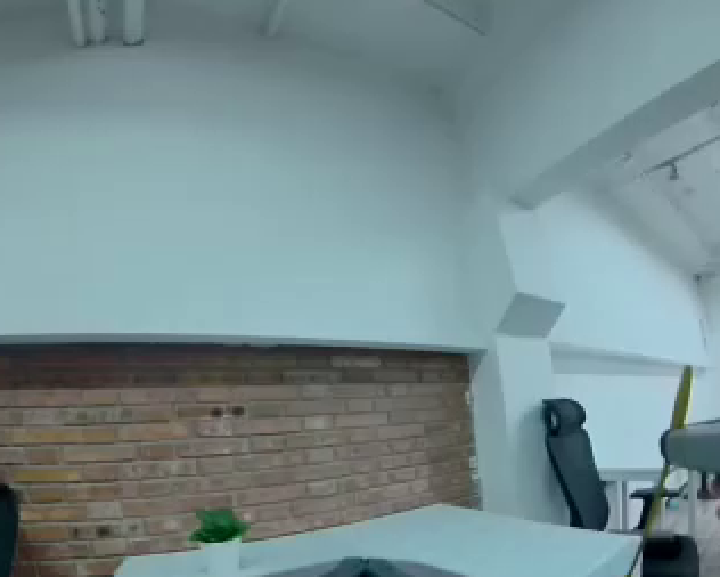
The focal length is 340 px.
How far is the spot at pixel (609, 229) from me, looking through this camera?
301 cm.
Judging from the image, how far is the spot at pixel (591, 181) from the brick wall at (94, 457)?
420 cm.
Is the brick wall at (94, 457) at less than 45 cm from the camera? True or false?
False.
